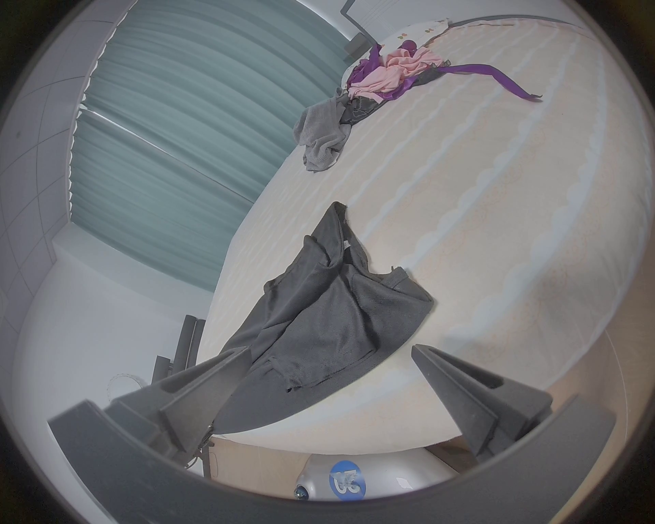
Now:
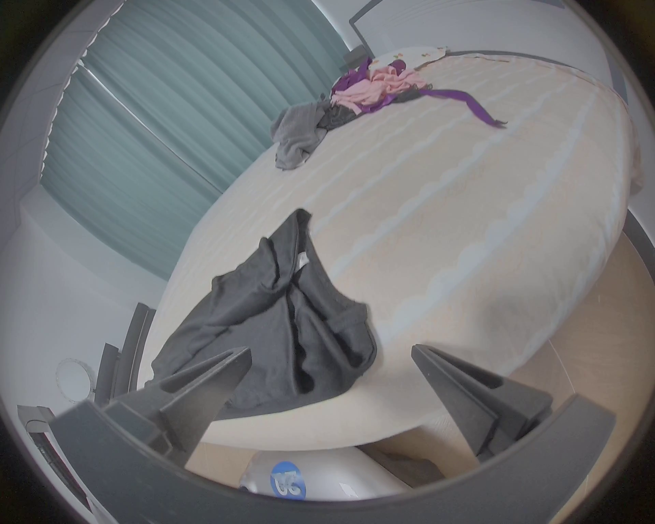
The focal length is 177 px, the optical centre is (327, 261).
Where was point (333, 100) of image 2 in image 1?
[350, 93]
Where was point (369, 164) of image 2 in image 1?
[412, 154]
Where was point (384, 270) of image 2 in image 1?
[455, 270]
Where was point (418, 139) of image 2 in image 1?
[456, 122]
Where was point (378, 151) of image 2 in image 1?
[417, 140]
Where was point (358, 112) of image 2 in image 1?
[380, 100]
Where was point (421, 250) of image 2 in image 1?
[491, 245]
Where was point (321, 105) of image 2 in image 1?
[340, 100]
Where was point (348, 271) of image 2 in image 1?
[416, 273]
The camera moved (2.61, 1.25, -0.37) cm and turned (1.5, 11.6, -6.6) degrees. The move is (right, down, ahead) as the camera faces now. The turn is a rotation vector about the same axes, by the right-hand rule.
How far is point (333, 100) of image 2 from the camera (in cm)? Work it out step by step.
In image 1: (350, 93)
Lens distortion: too large to triangulate
Depth by eye ≈ 41.7 cm
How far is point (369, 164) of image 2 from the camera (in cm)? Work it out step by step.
In image 1: (412, 154)
Lens distortion: too large to triangulate
Depth by eye ≈ 23.4 cm
